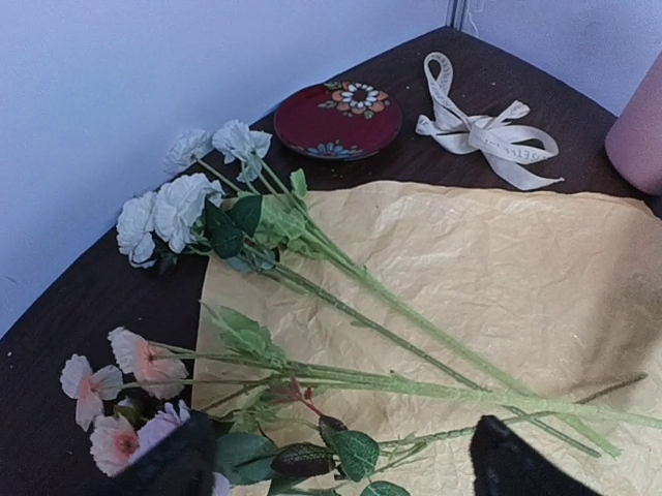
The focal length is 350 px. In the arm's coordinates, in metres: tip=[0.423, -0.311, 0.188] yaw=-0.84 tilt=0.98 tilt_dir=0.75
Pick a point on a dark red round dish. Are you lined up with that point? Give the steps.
Dark red round dish: pixel (343, 119)
Spot straight below the gripper: (350, 447)
Offset right in the image ≈ -0.004 m
Offset up in the image ≈ 0.358 m
Image right, in the arm's axes = (cos(yaw), sin(yaw)) = (cos(-0.84), sin(-0.84)) = (0.667, -0.745)
Image up, in the arm's axes = (-sin(yaw), cos(yaw)) = (0.745, 0.667)
Move = offset right × image right + offset up × image up = -0.004 × (0.667, -0.745) + 0.358 × (0.745, 0.667) = (0.264, 0.242) m
New position = tip + move = (0.423, -0.311) + (0.264, 0.242) = (0.687, -0.069) m
Distance to move = √(0.264² + 0.242²) = 0.358 m
Lined up (within 0.02 m)? 0.358 ≥ 0.02, so no
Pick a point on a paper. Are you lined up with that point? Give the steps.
Paper: pixel (545, 279)
Spot straight below the gripper: (350, 447)
Offset right in the image ≈ 0.191 m
Offset up in the image ≈ 0.136 m
Image right, in the arm's axes = (cos(yaw), sin(yaw)) = (cos(-0.84), sin(-0.84)) = (0.667, -0.745)
Image up, in the arm's axes = (-sin(yaw), cos(yaw)) = (0.745, 0.667)
Move = offset right × image right + offset up × image up = 0.191 × (0.667, -0.745) + 0.136 × (0.745, 0.667) = (0.229, -0.052) m
New position = tip + move = (0.423, -0.311) + (0.229, -0.052) = (0.652, -0.363) m
Distance to move = √(0.229² + (-0.052)²) = 0.235 m
Lined up (within 0.02 m)? 0.235 ≥ 0.02, so no
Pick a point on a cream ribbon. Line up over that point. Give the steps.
Cream ribbon: pixel (462, 133)
Spot straight below the gripper: (350, 447)
Offset right in the image ≈ 0.137 m
Offset up in the image ≈ 0.322 m
Image right, in the arm's axes = (cos(yaw), sin(yaw)) = (cos(-0.84), sin(-0.84)) = (0.667, -0.745)
Image up, in the arm's axes = (-sin(yaw), cos(yaw)) = (0.745, 0.667)
Move = offset right × image right + offset up × image up = 0.137 × (0.667, -0.745) + 0.322 × (0.745, 0.667) = (0.331, 0.113) m
New position = tip + move = (0.423, -0.311) + (0.331, 0.113) = (0.754, -0.198) m
Distance to move = √(0.331² + 0.113²) = 0.350 m
Lined up before the move (within 0.02 m)? 0.350 ≥ 0.02, so no
